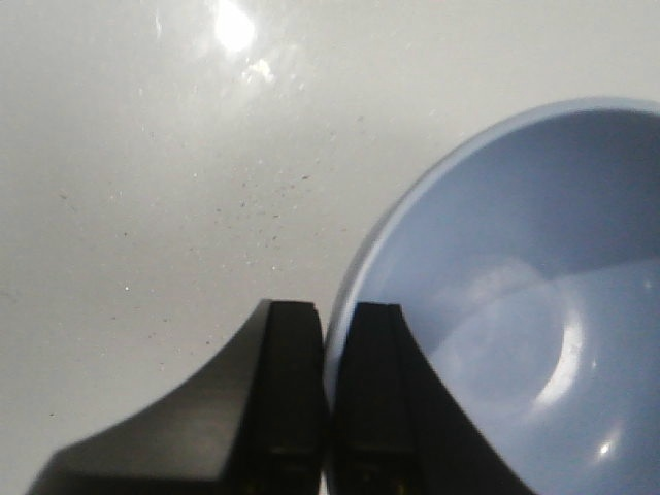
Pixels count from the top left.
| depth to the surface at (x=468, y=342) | 159 mm |
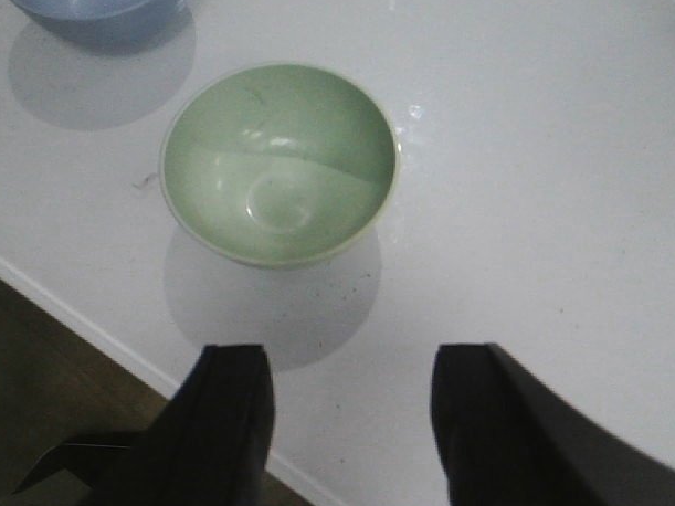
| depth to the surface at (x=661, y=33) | 423 mm |
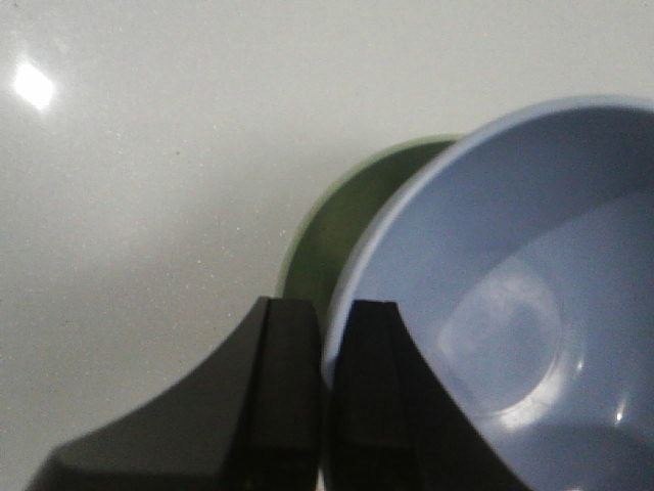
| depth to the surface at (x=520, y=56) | 249 mm |
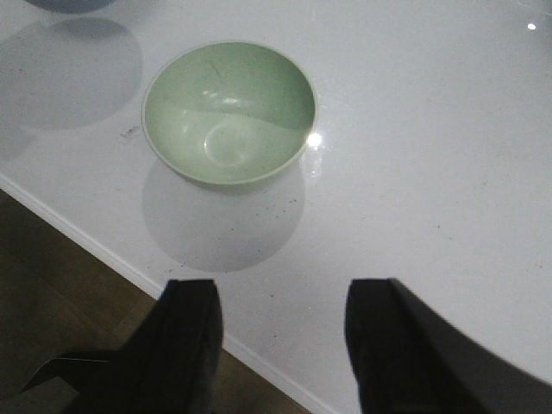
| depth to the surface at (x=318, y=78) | 416 mm |
